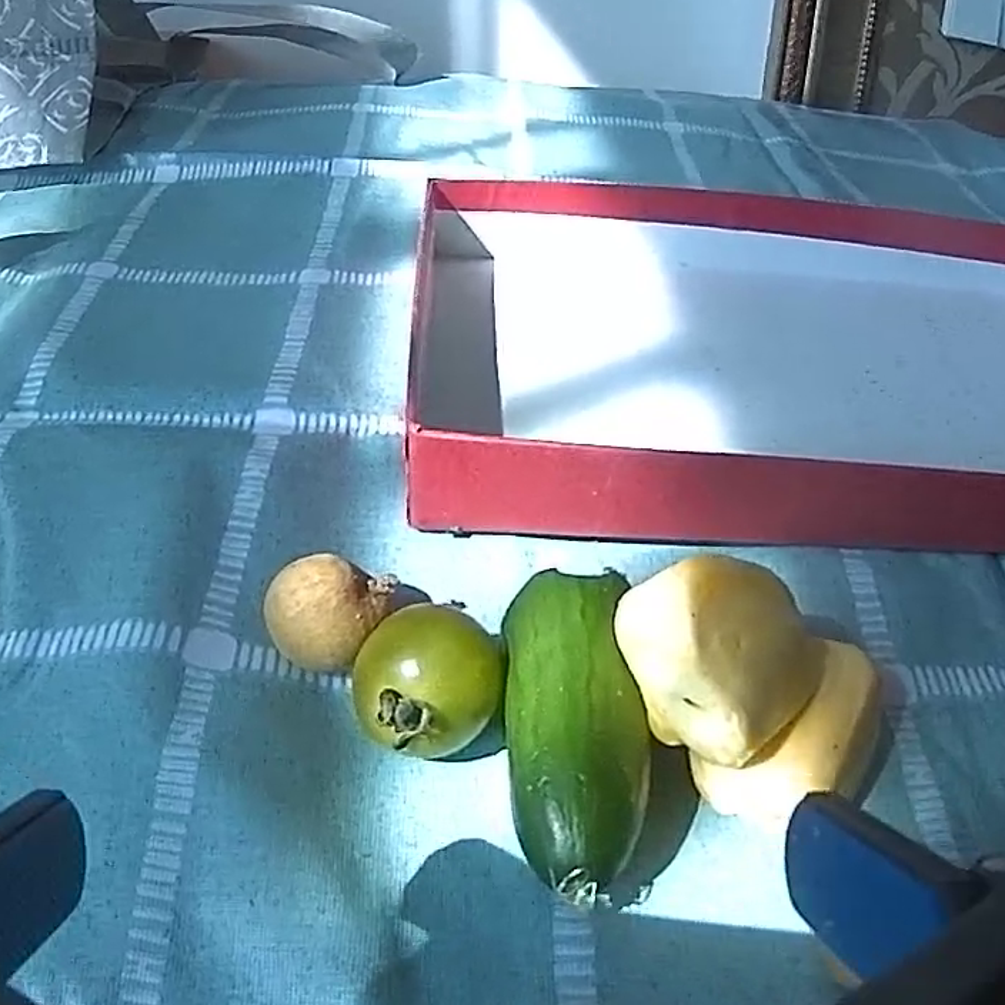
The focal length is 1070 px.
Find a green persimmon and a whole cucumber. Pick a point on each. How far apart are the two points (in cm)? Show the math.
Green persimmon: at (428, 678), depth ≈ 22.7 cm
Whole cucumber: at (578, 728), depth ≈ 21.6 cm
Difference in the image plane ≈ 3.2 cm
Depth difference = 22.7 − 21.6 = 1.1 cm
Distance = √(difference in the image plane² + depth difference²) = √(3.2² + 1.1²) = 3.4 cm
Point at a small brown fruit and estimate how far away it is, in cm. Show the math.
Pixel: (317, 611)
Edge pixels: (284, 657), (356, 564)
Apparent size = √((356 − 284)² + (657 − 564)²) = 118 px
True size ≈ 2.8 cm
Distance = focal length × true size ÷ apparent size = 1070 × 2.8 ÷ 118 = 25.4 cm
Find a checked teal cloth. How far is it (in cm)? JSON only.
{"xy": [43, 493], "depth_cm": 30.8}
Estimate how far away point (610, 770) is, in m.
0.211
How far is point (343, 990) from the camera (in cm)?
19.5
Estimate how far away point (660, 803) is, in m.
0.235
